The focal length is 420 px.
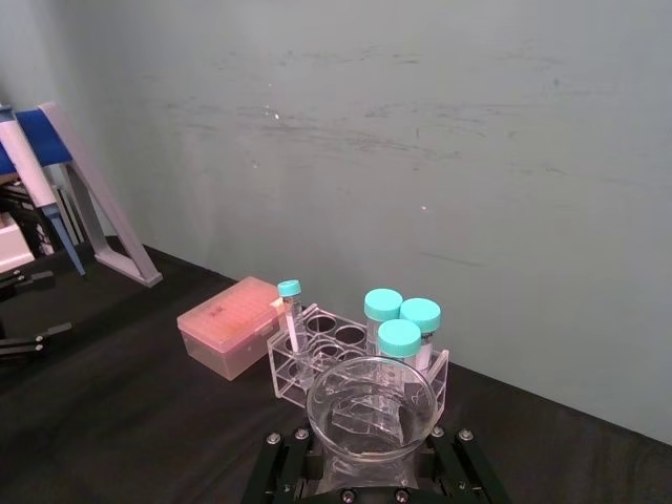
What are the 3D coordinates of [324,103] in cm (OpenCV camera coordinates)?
(-1.8, -26.7, 73.8)

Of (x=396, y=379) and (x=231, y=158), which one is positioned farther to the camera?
(x=231, y=158)

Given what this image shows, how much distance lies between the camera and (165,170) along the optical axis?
3.658 ft

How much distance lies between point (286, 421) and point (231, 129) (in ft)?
2.256

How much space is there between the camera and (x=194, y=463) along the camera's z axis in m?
0.369

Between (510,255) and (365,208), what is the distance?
0.882 feet

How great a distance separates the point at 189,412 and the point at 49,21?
4.144 feet

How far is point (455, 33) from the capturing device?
0.569 meters

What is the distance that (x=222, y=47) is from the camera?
0.822 m

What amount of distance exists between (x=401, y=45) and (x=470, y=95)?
0.130m

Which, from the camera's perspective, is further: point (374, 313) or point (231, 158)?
point (231, 158)

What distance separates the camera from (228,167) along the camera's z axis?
37.78 inches

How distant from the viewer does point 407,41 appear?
0.609 metres

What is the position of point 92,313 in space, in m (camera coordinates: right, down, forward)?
(-0.341, 0.086, 0.579)

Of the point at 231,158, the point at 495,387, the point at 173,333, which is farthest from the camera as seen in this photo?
the point at 231,158

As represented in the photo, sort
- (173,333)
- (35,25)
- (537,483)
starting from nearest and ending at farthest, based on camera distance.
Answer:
(537,483)
(173,333)
(35,25)

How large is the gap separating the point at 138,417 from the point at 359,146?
21.03 inches

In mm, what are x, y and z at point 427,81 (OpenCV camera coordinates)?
(139, -257, 617)

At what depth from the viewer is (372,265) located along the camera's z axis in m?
0.831

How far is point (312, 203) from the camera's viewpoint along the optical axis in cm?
85.5

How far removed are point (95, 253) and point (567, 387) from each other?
2.804 feet

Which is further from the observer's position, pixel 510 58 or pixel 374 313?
pixel 510 58

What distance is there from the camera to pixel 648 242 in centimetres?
54.0
